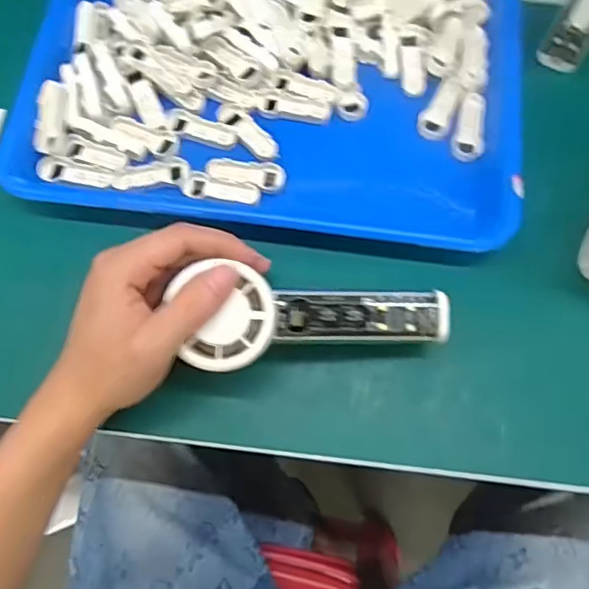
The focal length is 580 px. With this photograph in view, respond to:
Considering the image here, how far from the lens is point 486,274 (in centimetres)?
38.2

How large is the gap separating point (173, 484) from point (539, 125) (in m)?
0.429

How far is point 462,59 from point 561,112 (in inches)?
3.86

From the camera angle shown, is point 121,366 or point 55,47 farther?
point 55,47

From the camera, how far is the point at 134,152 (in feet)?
1.259

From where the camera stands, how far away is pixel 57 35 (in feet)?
1.326

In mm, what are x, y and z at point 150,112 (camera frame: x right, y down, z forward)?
(-100, -126, 392)

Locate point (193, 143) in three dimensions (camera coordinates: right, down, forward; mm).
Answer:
(-69, -104, 390)

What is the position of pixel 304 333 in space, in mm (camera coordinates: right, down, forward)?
(5, 21, 317)

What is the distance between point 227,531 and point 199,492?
4.3 cm

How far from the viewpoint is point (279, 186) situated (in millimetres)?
383

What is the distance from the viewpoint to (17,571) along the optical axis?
11.88 inches

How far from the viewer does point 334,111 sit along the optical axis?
396 millimetres

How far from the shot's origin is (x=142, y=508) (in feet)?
1.656

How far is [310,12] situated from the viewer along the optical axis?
1.322 ft

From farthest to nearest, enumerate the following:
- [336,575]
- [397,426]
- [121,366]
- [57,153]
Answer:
[336,575], [57,153], [397,426], [121,366]

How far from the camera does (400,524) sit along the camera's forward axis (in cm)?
93.2

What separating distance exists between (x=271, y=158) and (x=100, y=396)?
0.189 metres

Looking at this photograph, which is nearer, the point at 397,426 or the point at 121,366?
the point at 121,366

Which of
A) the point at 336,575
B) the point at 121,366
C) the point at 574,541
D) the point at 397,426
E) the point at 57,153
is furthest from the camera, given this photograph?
the point at 336,575

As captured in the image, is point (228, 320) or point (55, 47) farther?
point (55, 47)

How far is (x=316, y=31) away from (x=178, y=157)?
0.440ft

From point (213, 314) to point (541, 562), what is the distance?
15.76 inches
